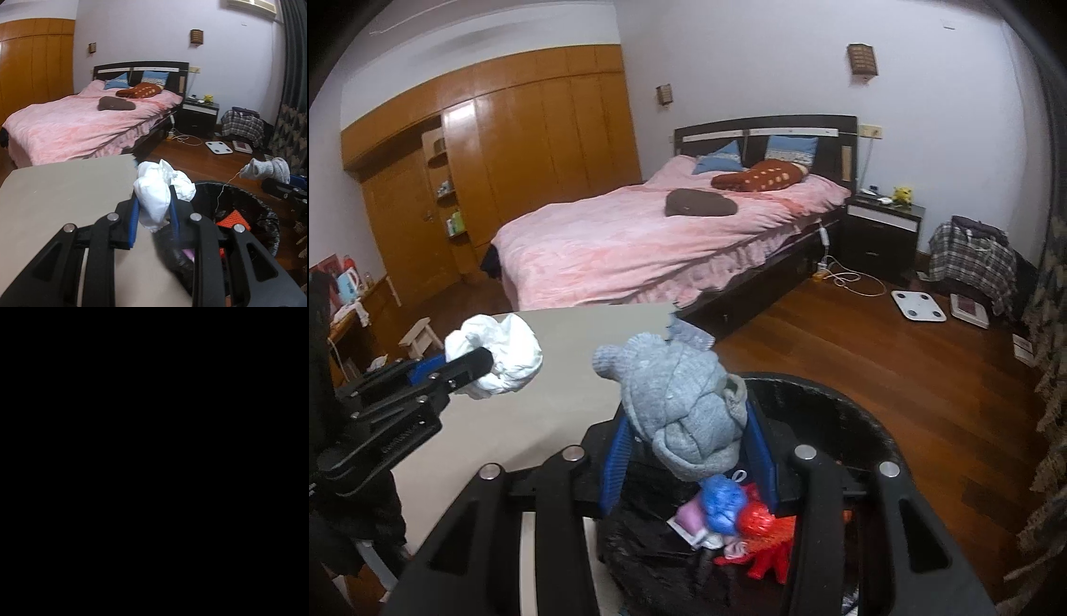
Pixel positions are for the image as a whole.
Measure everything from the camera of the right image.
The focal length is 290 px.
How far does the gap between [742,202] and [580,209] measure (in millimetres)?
1114

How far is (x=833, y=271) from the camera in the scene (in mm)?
1678

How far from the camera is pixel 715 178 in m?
1.71

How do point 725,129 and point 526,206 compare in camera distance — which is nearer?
point 725,129

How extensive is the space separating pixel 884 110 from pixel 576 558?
229.7 cm

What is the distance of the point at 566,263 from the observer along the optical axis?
86.3 cm

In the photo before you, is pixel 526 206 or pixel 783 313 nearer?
pixel 783 313

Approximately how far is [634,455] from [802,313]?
1.27 m

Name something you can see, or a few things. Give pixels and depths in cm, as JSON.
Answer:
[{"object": "round black-lined trash bin", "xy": [845, 404], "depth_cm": 33.2}, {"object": "dark wooden floor", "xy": [855, 341], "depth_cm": 114.7}]

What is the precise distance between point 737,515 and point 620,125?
4.04m

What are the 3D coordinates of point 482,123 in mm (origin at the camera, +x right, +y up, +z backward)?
(-2179, 2119, -1959)

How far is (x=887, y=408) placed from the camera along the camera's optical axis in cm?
83.2

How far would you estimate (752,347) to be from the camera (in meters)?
1.22

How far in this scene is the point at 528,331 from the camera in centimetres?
18.4

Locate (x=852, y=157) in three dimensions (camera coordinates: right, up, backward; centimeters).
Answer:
(114.2, 115.1, -153.6)

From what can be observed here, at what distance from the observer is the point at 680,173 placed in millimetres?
2328

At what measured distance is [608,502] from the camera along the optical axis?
0.227 feet

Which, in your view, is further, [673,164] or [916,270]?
[673,164]
